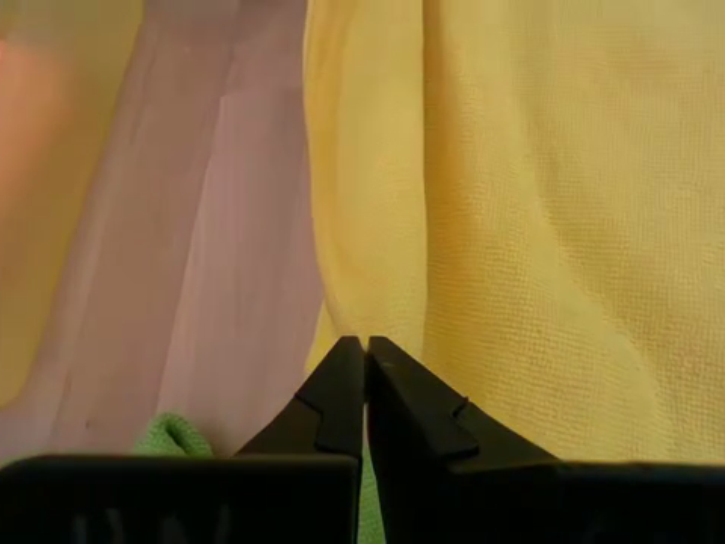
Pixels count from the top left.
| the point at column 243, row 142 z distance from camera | 22.8 cm. |
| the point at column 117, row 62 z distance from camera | 25.3 cm. |
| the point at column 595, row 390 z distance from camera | 16.9 cm. |
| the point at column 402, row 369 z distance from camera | 8.7 cm. |
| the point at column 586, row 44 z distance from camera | 21.4 cm. |
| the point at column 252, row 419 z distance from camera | 18.7 cm. |
